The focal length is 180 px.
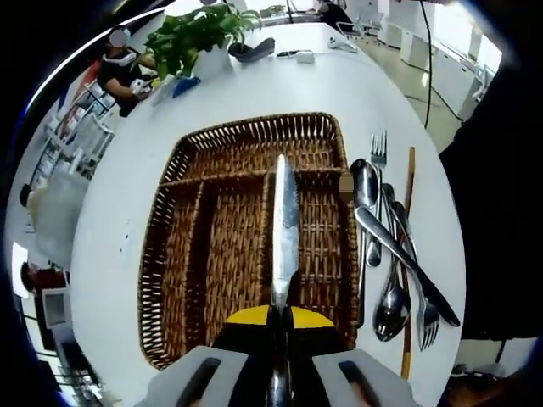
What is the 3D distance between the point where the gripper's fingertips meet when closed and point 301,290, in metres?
0.07

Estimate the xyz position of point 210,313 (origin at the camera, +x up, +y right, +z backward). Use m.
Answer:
(-0.117, -0.089, -0.191)

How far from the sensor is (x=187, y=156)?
27.3 centimetres

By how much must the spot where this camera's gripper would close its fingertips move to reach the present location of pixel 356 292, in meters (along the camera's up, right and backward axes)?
(-0.009, 0.065, -0.007)

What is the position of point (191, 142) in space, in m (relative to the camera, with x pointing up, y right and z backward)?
(0.134, -0.154, -0.257)

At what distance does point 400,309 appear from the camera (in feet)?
0.50

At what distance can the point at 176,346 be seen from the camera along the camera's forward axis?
0.590 ft

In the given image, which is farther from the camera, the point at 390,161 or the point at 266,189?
the point at 390,161

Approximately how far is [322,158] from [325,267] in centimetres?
14.6

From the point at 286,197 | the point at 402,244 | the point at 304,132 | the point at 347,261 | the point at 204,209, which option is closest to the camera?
the point at 286,197

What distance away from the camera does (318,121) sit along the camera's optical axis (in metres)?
0.22

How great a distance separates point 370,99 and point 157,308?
1.764ft

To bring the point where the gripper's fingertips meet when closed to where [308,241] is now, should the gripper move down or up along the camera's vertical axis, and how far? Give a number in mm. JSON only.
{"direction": "up", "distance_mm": 27}

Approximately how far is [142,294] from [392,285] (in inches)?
12.39

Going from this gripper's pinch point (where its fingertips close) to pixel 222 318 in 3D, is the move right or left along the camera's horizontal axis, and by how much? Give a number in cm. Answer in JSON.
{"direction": "left", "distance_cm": 6.9}

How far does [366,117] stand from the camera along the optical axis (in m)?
0.26

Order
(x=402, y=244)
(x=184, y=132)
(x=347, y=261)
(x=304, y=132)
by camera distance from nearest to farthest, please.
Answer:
(x=347, y=261)
(x=402, y=244)
(x=304, y=132)
(x=184, y=132)

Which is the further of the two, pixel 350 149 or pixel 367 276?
pixel 350 149

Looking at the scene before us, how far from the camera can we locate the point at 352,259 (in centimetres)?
14.4

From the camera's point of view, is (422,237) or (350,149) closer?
(422,237)

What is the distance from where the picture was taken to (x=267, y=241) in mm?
171

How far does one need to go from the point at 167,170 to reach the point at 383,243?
31.6 cm

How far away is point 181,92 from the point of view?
0.45 metres

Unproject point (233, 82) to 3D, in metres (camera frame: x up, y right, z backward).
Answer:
(0.397, -0.138, -0.389)

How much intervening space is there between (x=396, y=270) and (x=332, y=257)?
81 millimetres

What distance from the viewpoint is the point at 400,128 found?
24.2 centimetres

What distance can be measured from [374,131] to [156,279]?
41.6cm
